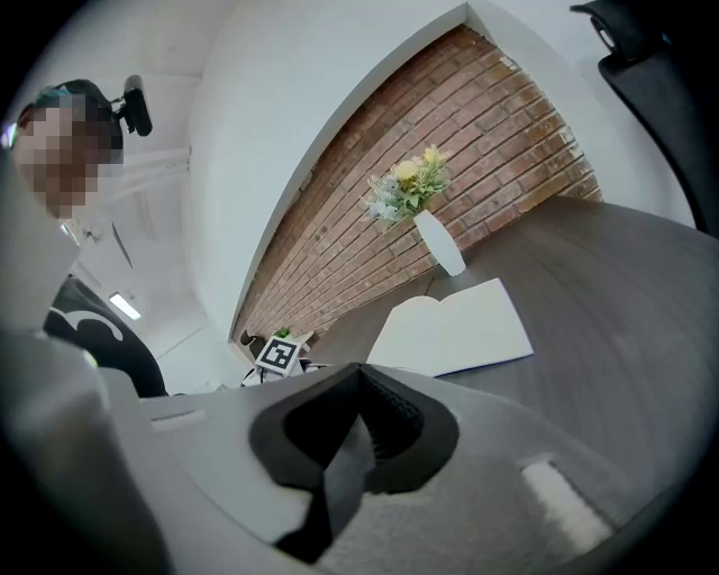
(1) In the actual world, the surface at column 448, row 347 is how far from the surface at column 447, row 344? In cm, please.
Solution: I'd say 1.0 centimetres.
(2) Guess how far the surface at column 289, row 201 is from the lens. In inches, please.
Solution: The surface at column 289, row 201 sits about 30.3 inches away.
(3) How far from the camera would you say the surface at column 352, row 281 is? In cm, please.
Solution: Its depth is about 89.3 centimetres.
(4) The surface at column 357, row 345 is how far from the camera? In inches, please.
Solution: That's 20.9 inches.
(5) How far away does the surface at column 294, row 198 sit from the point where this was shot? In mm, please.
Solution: Roughly 819 millimetres.
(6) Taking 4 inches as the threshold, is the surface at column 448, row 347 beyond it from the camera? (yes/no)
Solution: yes
